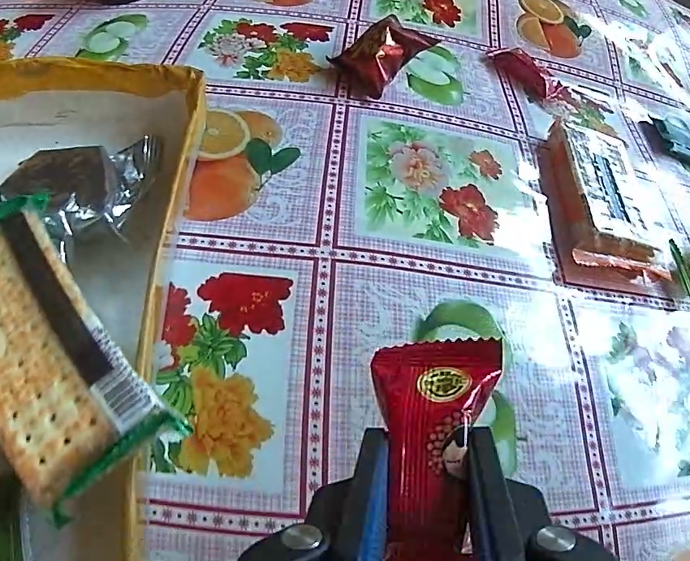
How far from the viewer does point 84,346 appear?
0.412 ft

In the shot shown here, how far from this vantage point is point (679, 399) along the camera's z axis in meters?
0.212

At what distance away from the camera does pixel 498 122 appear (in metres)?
0.312

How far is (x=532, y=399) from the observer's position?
7.90 inches

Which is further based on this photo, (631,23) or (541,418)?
(631,23)

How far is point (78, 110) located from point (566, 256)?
289 mm

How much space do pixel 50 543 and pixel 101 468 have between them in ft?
0.203

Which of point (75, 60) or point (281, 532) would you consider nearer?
point (281, 532)

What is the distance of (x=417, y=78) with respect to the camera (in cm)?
32.5

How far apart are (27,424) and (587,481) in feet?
0.678

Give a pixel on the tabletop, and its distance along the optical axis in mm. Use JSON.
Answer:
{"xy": [429, 191], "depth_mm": 263}

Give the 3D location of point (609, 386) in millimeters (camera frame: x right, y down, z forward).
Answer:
(125, 50, 211)

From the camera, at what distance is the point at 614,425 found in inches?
7.82

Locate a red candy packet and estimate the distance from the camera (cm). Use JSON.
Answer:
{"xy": [433, 434], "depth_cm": 11.1}

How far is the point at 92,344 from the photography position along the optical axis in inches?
4.98

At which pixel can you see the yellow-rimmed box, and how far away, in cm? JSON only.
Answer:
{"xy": [178, 191], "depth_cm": 19.4}

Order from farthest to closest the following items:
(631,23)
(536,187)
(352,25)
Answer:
1. (631,23)
2. (352,25)
3. (536,187)

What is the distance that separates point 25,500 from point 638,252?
1.036 ft

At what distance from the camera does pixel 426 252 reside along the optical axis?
0.783 feet

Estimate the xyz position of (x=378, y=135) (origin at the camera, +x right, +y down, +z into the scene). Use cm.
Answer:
(1.8, -8.5, 28.2)
